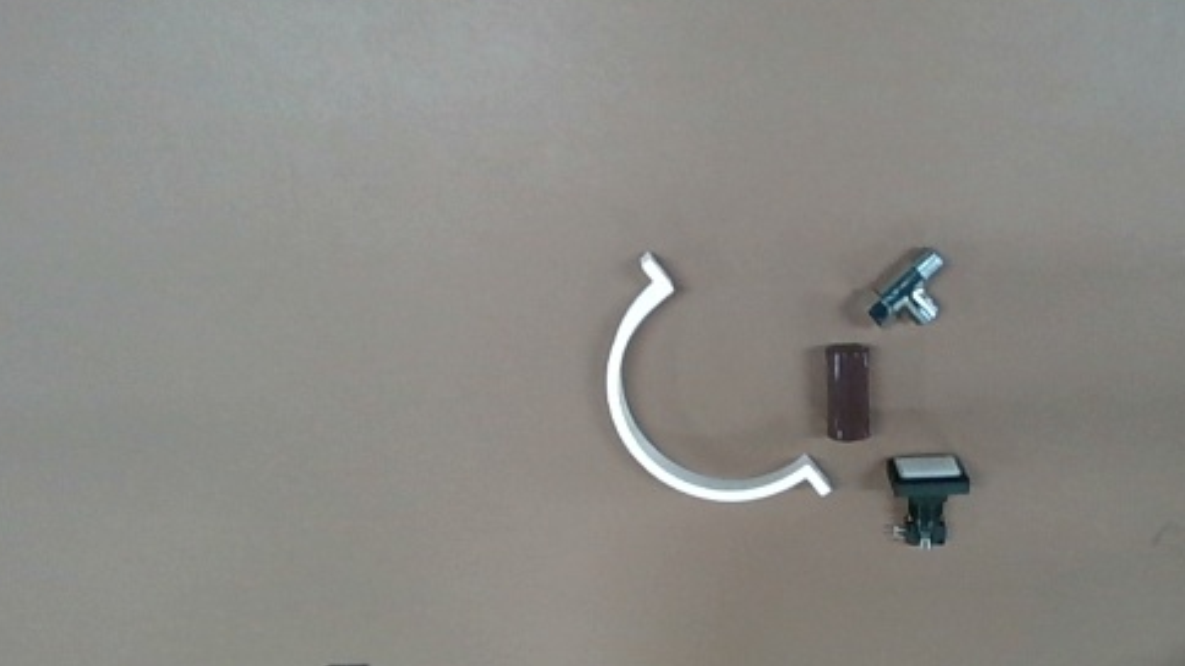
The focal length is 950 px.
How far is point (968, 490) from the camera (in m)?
0.628
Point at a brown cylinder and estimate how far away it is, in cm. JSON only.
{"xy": [843, 356], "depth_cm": 61.8}
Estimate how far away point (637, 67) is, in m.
0.598
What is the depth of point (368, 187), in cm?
61.6
